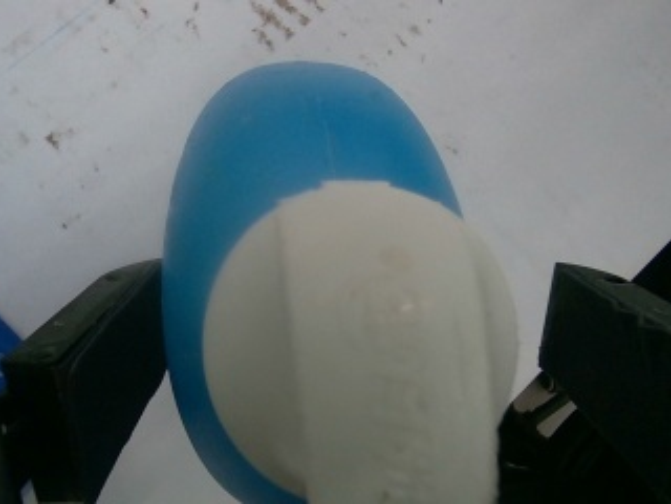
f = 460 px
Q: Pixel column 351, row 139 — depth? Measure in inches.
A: 2.5 in
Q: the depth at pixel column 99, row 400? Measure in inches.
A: 2.7 in
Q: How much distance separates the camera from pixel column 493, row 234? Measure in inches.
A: 9.9 in
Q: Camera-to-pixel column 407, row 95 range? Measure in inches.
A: 9.7 in
